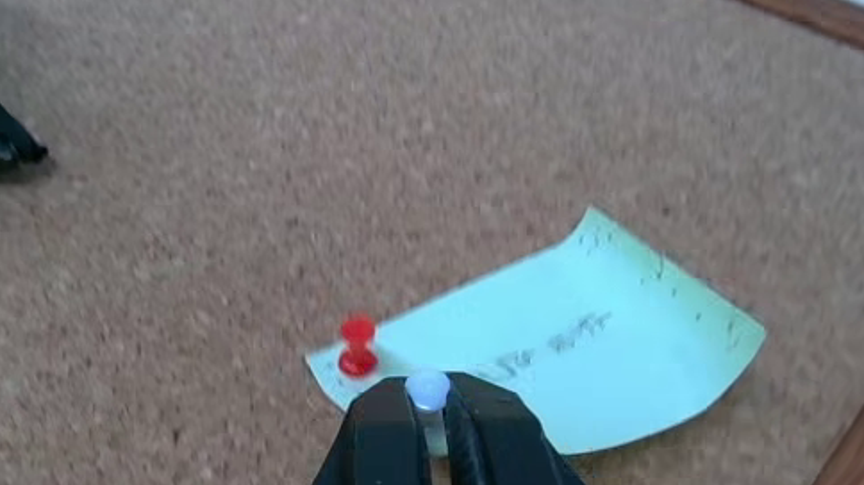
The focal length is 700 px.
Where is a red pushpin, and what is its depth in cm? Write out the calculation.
Position in the image: (357, 330)
Edge pixels: (357, 316), (357, 377)
Size in the image = 377 - 316 = 61 px
Real size ≈ 1.3 cm
Depth = focal length × real size / size in the image = 700 × 1.3 / 61 = 14.9 cm
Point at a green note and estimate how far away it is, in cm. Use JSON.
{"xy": [611, 343], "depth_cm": 14.3}
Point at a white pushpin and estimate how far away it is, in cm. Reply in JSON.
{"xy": [429, 387], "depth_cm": 10.2}
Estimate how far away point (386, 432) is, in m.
0.081
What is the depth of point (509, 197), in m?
0.168
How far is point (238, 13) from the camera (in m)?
0.214
